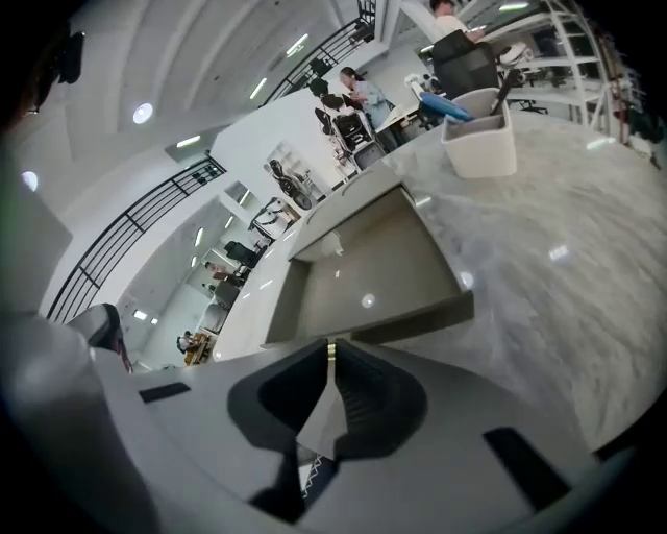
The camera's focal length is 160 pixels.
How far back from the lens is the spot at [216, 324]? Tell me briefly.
About 2.09m from the camera.
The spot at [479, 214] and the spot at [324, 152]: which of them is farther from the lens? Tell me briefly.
Farther: the spot at [324, 152]
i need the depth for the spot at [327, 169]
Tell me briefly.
Depth: 3.57m.
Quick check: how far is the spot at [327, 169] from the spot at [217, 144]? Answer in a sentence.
They're about 3.33m apart.
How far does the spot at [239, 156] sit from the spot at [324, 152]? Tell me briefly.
About 2.39m.
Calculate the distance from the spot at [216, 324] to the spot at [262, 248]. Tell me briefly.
roughly 1.90m
